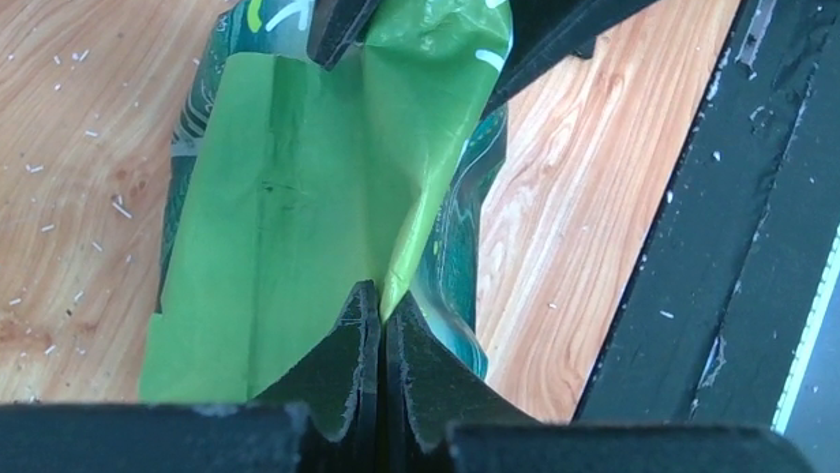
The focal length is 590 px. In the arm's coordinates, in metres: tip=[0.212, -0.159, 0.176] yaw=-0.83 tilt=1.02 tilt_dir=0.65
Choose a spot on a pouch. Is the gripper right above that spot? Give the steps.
Pouch: at (345, 168)
Going straight down, the gripper lands at: (336, 299)
Error right in the picture ≈ -0.010 m
Error up in the picture ≈ 0.032 m
Picture right, in the arm's axes = (cos(yaw), sin(yaw)) = (cos(-0.83), sin(-0.83)) = (0.675, -0.738)
Picture up, in the arm's axes = (-sin(yaw), cos(yaw)) = (0.738, 0.675)
Move = error right · picture right + error up · picture up = -0.010 · (0.675, -0.738) + 0.032 · (0.738, 0.675) = (0.017, 0.029) m
Target = tip + move = (0.212, -0.159) + (0.017, 0.029) = (0.229, -0.130) m
Distance to move = √(0.017² + 0.029²) = 0.034 m
Lined up (within 0.02 m)? 0.034 ≥ 0.02, so no
